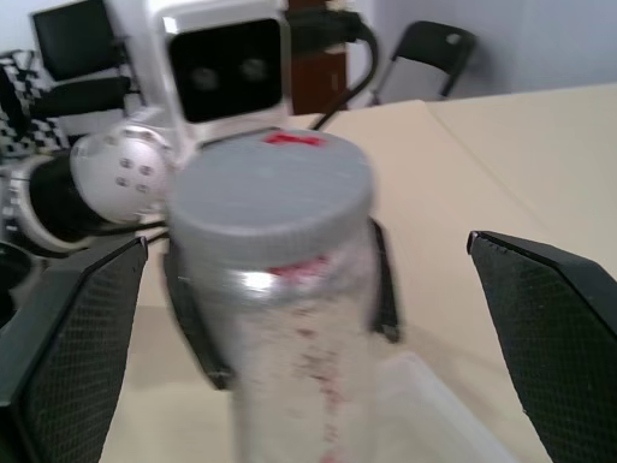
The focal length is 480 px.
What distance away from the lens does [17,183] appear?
0.265 m

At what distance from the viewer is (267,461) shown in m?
0.141

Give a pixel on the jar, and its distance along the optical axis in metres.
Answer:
(282, 366), 0.118 metres

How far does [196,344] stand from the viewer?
0.123m

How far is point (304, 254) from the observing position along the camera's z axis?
102 millimetres

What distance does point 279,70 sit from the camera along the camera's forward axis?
172 millimetres

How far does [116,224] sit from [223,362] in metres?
0.177

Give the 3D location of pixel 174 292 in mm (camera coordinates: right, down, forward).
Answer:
(-36, 17, 127)

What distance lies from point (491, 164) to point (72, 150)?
0.440m

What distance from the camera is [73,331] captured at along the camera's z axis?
0.066 meters

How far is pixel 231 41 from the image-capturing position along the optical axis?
159mm

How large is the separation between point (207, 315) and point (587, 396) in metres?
0.079

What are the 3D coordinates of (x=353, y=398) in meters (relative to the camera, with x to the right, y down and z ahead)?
(0.012, 0.046, 0.135)

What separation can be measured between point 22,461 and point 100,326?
0.076 ft

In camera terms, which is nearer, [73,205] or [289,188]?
[289,188]

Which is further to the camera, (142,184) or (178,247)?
(142,184)

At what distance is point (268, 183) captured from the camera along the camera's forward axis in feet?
0.378

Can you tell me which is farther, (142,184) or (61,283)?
(142,184)
